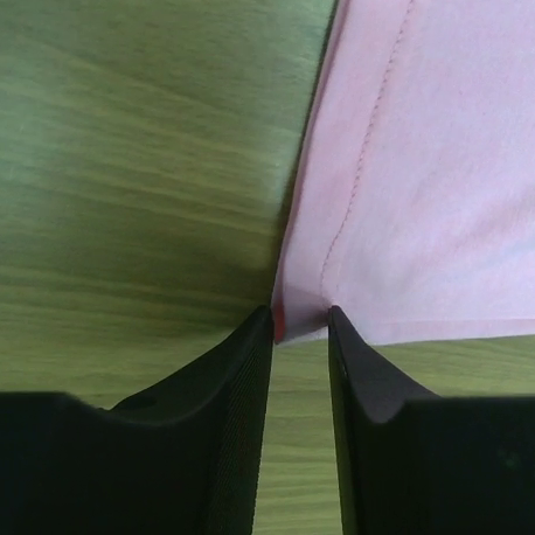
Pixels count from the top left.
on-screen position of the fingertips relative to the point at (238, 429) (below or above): above
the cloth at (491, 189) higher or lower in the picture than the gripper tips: higher
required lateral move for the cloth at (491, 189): right
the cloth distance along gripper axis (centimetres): 3.4
